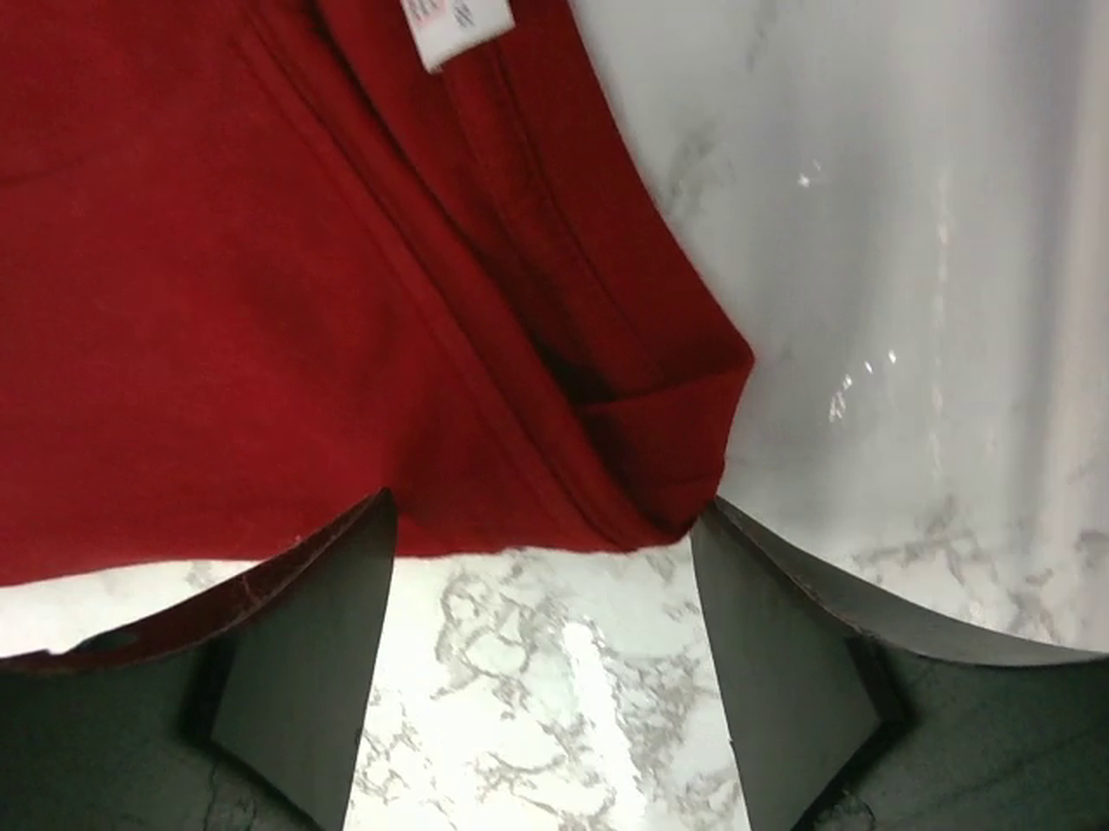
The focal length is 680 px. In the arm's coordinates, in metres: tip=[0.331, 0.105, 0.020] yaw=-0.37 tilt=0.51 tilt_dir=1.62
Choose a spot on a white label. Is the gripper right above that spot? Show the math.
White label: pixel (454, 26)
Spot straight below the gripper: (544, 507)
Offset right in the image ≈ -0.013 m
Offset up in the image ≈ 0.094 m
Image right, in the arm's axes = (cos(yaw), sin(yaw)) = (cos(-0.37), sin(-0.37)) = (0.932, -0.362)
Image up, in the arm's axes = (-sin(yaw), cos(yaw)) = (0.362, 0.932)
Move = offset right · image right + offset up · image up = -0.013 · (0.932, -0.362) + 0.094 · (0.362, 0.932) = (0.022, 0.092) m
Goal = tip + move = (0.331, 0.105) + (0.022, 0.092) = (0.353, 0.197) m
Length of the move = √(0.022² + 0.092²) = 0.095 m
Lined up (within 0.02 m)? 0.095 ≥ 0.02, so no
